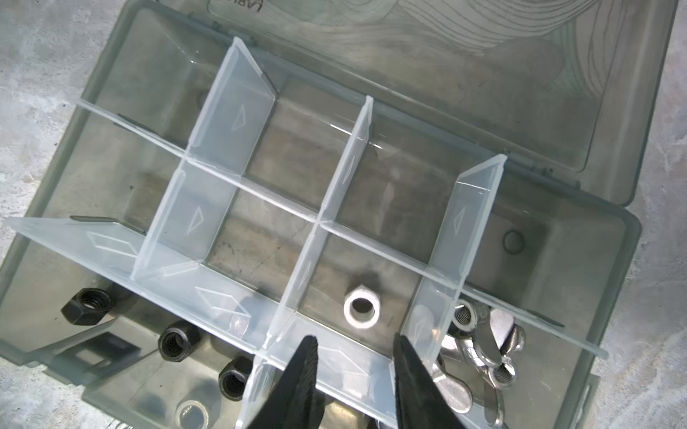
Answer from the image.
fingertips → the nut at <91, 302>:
18.3 centimetres
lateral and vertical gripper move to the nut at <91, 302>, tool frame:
left by 17.0 centimetres, down by 3.4 centimetres
